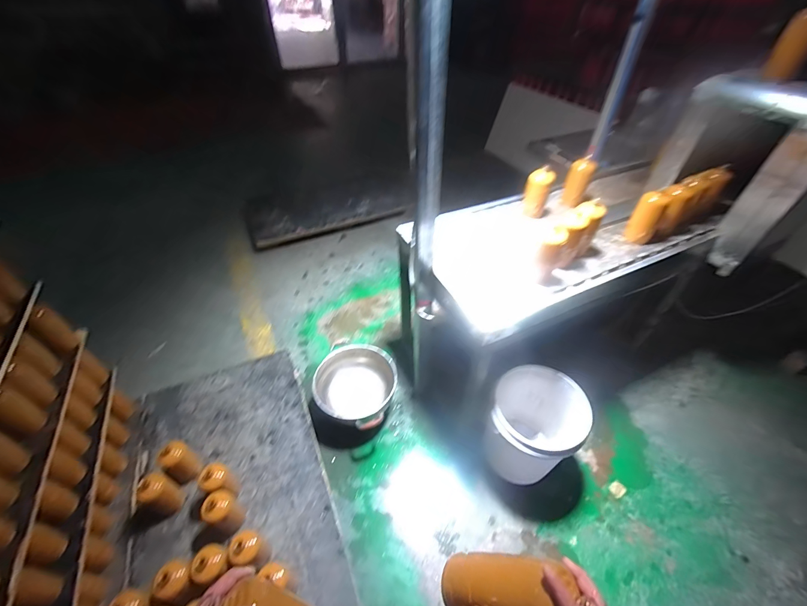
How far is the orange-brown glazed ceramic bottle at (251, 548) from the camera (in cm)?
100.3
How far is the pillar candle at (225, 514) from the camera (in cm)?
107.5
